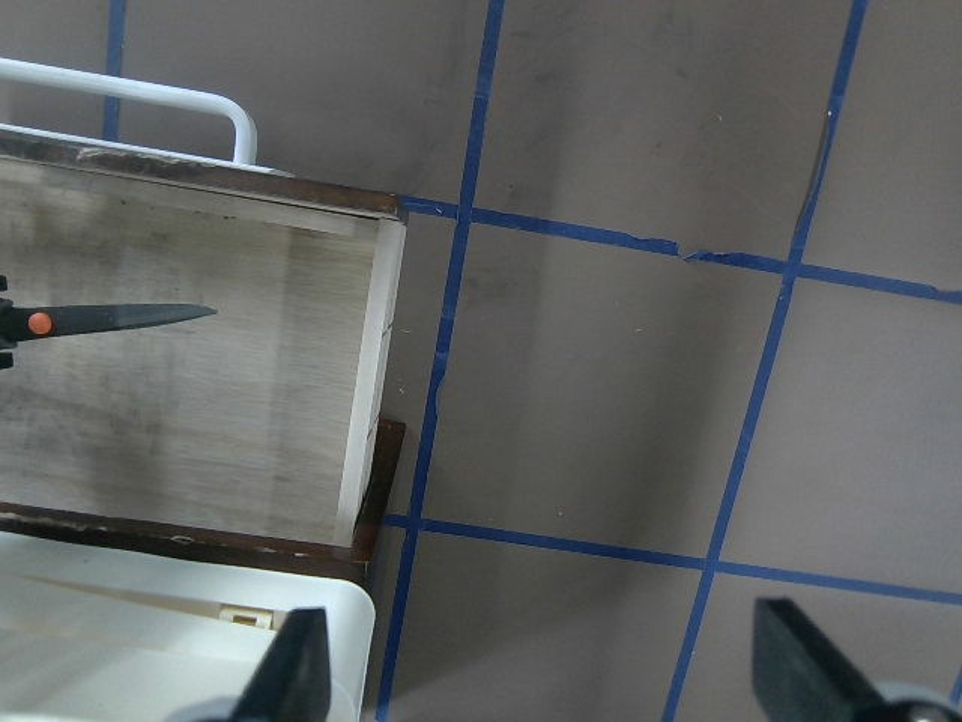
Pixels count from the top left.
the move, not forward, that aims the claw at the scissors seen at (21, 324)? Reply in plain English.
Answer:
224 mm left and 61 mm up in the tool frame.
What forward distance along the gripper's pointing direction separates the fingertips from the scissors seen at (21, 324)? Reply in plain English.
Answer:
Around 164 mm to go.
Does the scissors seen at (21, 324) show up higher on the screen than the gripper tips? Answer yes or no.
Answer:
Yes.
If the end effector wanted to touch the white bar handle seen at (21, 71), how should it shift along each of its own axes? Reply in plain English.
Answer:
The hand-frame displacement from the fingertips to the white bar handle seen at (21, 71) is 230 mm left, 179 mm up and 181 mm forward.
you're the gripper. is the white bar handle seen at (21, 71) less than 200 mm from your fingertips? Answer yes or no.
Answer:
No.
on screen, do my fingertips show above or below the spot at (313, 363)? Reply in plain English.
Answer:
In the image, the fingertips are below the spot at (313, 363).
